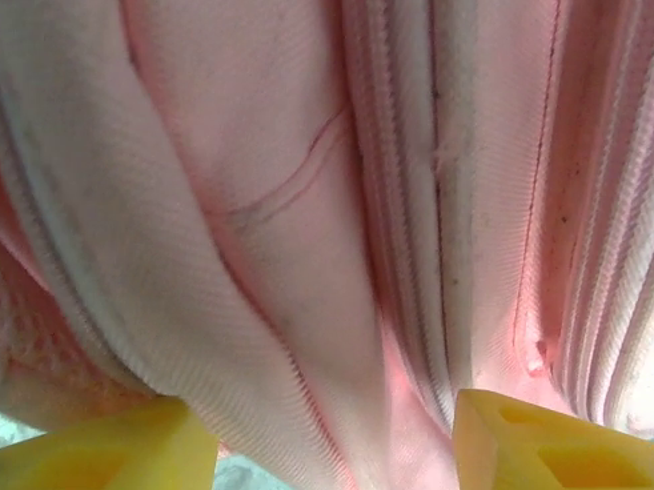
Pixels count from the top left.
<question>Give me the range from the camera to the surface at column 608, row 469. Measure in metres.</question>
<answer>0.070 m</answer>
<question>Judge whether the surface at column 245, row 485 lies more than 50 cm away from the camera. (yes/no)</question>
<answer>no</answer>
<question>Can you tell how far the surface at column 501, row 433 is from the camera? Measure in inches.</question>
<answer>2.9 in</answer>
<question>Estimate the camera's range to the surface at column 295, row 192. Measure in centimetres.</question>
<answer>7.9 cm</answer>
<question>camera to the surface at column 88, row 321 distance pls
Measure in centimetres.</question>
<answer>7.3 cm</answer>
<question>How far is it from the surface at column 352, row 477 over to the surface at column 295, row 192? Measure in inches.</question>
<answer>2.6 in</answer>
